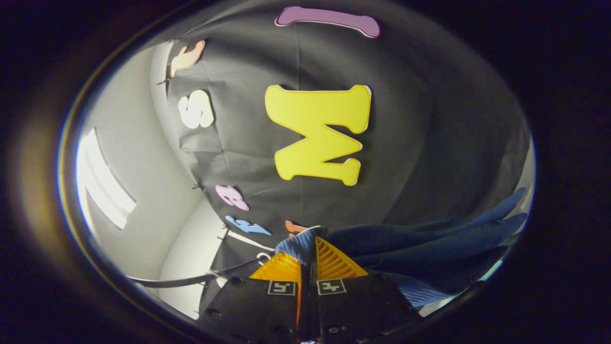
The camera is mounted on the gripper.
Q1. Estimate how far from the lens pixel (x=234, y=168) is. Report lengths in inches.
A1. 24.9

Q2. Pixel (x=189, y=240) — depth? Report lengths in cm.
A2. 149.9

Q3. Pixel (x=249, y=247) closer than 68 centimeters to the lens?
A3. Nope.

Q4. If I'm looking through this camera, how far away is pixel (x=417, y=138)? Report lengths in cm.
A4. 34.1

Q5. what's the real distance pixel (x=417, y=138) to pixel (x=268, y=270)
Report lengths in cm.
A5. 47.0

